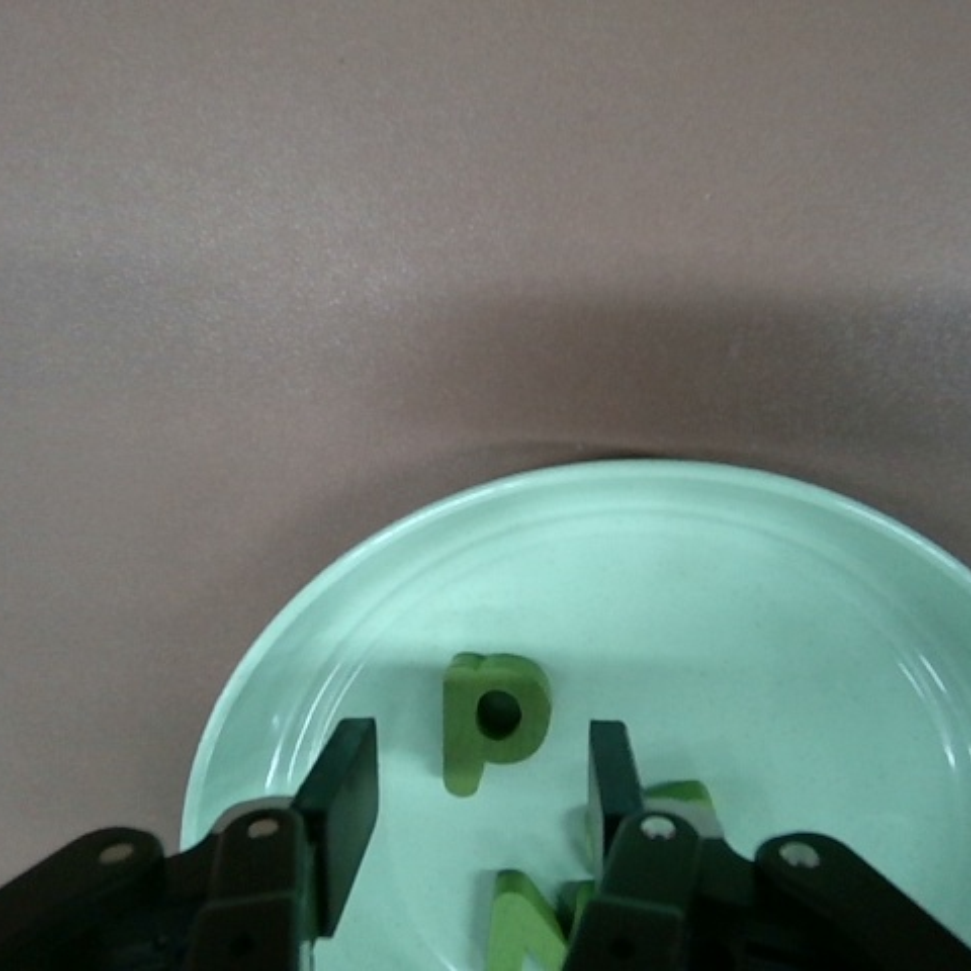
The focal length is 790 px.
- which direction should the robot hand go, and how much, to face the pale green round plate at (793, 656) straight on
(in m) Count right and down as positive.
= 0.071, -0.023
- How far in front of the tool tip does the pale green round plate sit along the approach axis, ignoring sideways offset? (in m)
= 0.018
